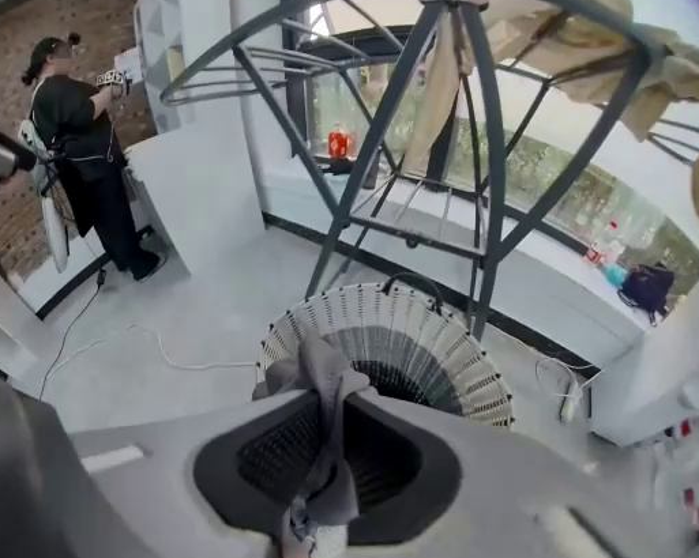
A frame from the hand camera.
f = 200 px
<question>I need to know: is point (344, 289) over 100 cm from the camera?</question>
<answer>No</answer>
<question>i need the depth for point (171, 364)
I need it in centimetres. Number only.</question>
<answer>62.5</answer>
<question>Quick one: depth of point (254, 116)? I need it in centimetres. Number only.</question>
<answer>91.4</answer>
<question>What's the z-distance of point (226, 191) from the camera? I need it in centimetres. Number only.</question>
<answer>100.2</answer>
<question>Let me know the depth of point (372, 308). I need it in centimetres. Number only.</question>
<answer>49.2</answer>
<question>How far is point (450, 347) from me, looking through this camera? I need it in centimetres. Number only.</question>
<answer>40.2</answer>
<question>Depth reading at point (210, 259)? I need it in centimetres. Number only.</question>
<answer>108.0</answer>
